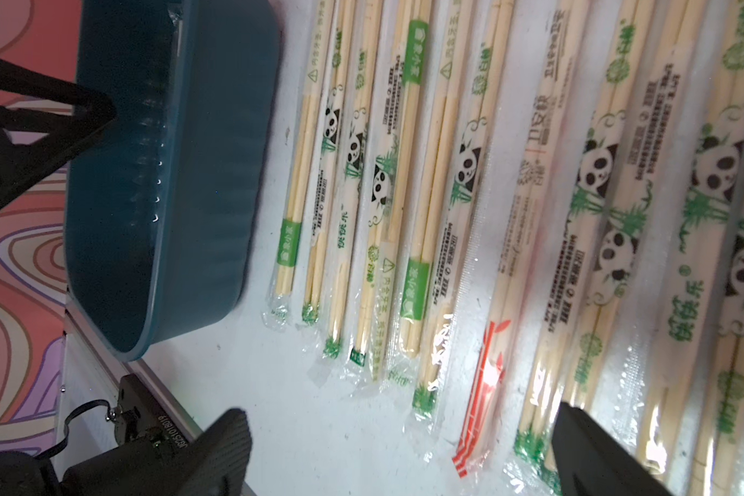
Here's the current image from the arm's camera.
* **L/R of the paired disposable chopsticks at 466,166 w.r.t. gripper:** right
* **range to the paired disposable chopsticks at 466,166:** 6 inches
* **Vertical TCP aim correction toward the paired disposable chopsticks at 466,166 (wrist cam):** up
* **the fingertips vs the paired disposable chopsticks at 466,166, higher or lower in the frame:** lower
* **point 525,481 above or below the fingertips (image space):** below
